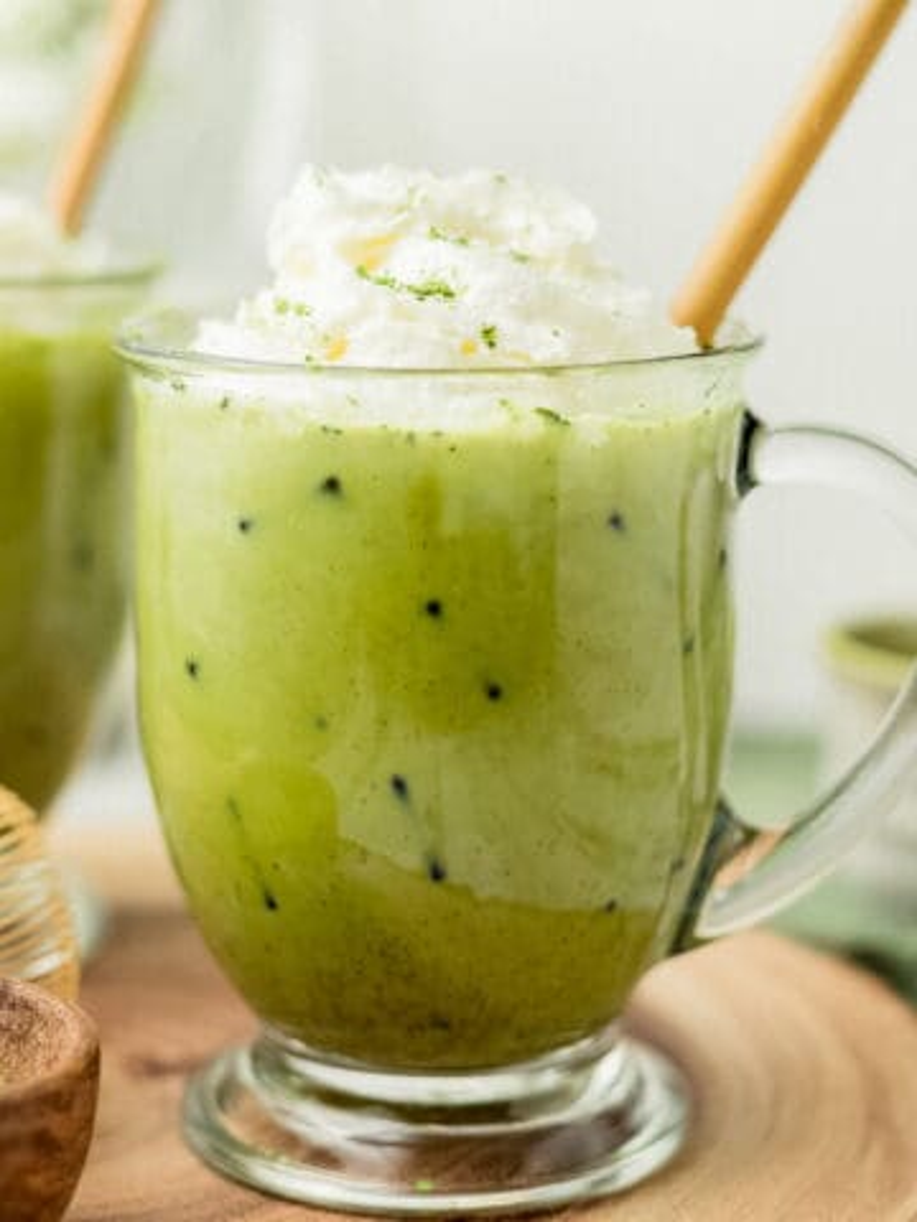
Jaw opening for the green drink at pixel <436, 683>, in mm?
82 millimetres
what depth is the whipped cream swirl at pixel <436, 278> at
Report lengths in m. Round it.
0.48 metres
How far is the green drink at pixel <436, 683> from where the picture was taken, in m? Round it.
0.47 metres
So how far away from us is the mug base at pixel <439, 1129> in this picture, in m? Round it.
0.50 metres
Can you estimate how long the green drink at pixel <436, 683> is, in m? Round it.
0.14 metres
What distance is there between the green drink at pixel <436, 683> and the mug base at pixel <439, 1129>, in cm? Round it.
7 centimetres
